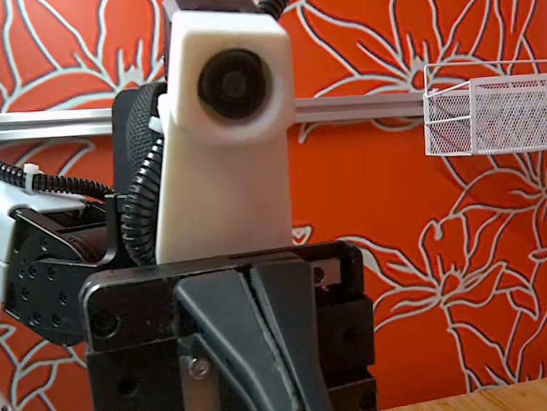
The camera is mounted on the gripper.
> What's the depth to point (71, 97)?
Estimated at 68.1cm.
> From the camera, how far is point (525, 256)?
Maybe 76.7cm.
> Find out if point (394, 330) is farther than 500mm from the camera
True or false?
true
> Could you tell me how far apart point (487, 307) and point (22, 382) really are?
Around 70.4cm.
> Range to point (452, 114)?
About 65.3cm from the camera.
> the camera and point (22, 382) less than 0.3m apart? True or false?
false
